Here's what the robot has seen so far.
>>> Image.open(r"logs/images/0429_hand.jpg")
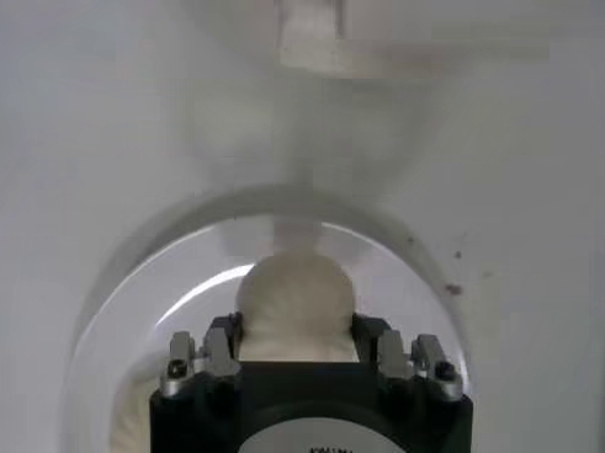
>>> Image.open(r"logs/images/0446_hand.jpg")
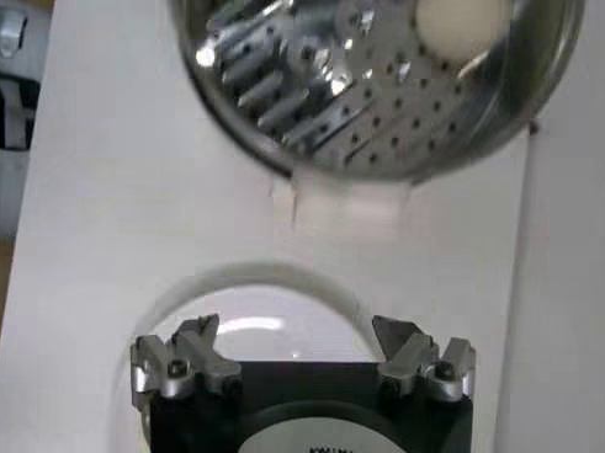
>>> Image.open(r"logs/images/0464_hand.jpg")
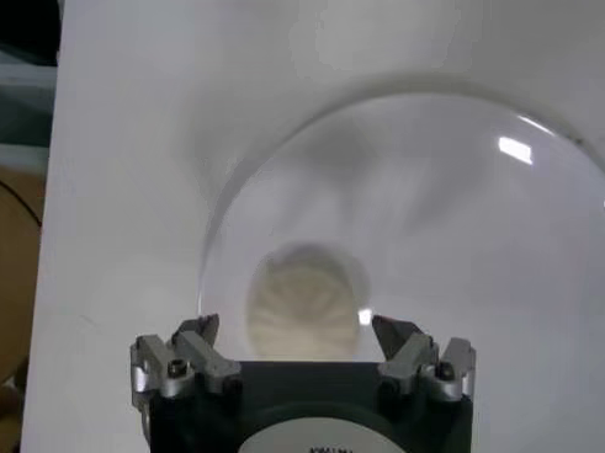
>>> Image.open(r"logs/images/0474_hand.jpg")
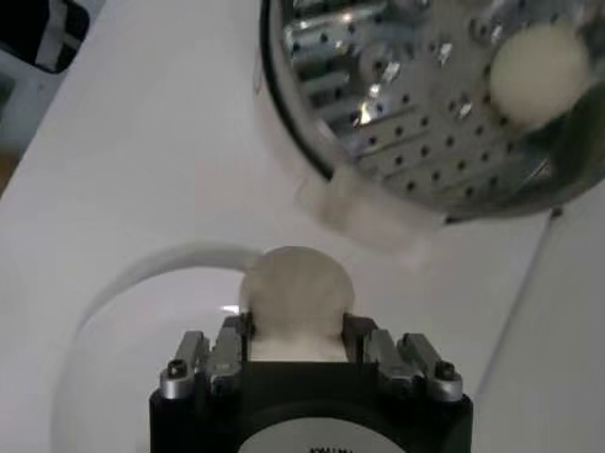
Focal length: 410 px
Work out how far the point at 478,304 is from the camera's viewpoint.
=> The point at 478,304 sits about 0.518 metres away.
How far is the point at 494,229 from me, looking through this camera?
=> The point at 494,229 sits about 0.526 metres away.
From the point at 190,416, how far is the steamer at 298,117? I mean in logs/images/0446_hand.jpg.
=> approx 0.258 metres
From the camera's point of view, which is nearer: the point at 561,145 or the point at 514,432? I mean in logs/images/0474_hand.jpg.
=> That's the point at 561,145.
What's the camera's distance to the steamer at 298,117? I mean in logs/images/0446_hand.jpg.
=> The steamer at 298,117 sits about 0.339 metres away.
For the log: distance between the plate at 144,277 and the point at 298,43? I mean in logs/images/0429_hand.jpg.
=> roughly 0.218 metres
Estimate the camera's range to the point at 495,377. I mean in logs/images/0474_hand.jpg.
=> I'd estimate 0.519 metres.
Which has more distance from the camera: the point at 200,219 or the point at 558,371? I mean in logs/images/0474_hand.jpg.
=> I'd go with the point at 558,371.
